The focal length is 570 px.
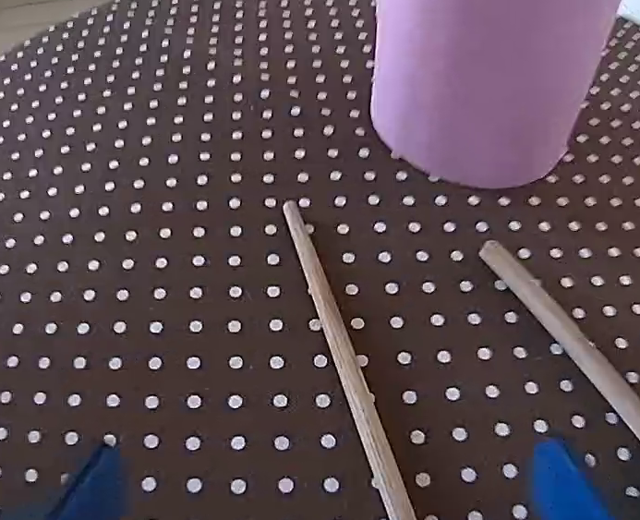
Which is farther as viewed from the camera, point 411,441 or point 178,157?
point 178,157

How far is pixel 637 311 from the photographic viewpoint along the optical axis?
0.545 ft

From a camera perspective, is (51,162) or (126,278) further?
(51,162)

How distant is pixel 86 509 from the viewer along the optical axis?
0.088 meters

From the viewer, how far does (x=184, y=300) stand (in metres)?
0.167

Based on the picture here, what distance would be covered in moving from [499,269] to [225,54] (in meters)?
0.153

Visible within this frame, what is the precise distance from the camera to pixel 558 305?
0.545 ft

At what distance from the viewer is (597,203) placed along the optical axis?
0.630ft

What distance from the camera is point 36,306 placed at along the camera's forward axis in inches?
6.52

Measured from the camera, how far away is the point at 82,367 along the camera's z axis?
15.5 centimetres

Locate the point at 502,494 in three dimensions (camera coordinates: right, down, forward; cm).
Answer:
(4.7, 5.9, 13.2)

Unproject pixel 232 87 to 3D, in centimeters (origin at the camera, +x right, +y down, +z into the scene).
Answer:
(-3.6, -7.1, 22.7)

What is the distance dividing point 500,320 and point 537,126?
64 mm

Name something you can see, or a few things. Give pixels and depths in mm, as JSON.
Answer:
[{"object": "counter", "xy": [50, 292], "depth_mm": 169}]

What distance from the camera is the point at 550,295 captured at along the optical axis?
0.169 meters

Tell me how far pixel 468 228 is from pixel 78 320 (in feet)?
0.418

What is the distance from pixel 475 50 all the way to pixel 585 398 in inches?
4.09

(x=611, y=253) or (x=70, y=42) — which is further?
(x=70, y=42)
